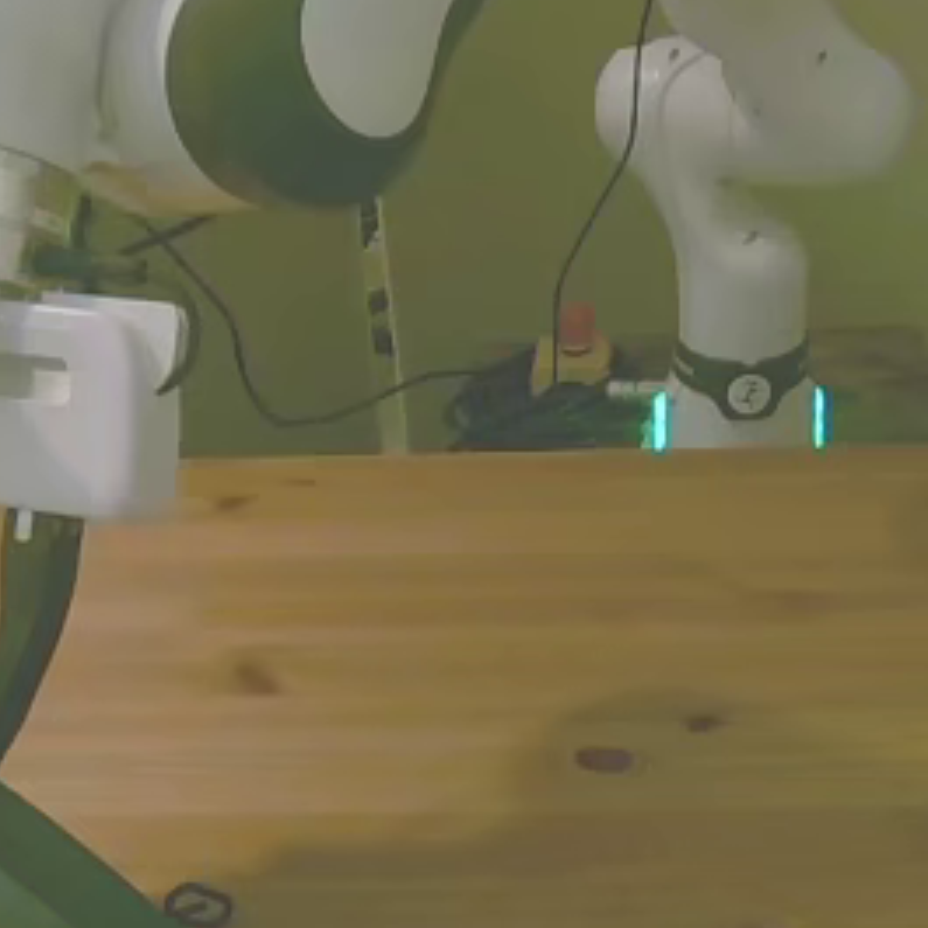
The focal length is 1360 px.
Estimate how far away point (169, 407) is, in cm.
49.2
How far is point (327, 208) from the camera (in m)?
0.507
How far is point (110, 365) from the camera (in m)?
0.470
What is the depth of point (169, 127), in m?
0.501
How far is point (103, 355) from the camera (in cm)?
47.0
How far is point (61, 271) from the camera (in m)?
0.490
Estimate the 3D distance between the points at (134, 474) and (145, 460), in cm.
0.8
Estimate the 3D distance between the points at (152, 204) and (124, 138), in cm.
4.3
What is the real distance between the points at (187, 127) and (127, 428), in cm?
11.4
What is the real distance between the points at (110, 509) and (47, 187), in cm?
12.2
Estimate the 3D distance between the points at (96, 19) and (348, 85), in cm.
10.9
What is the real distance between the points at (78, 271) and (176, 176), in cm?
6.2
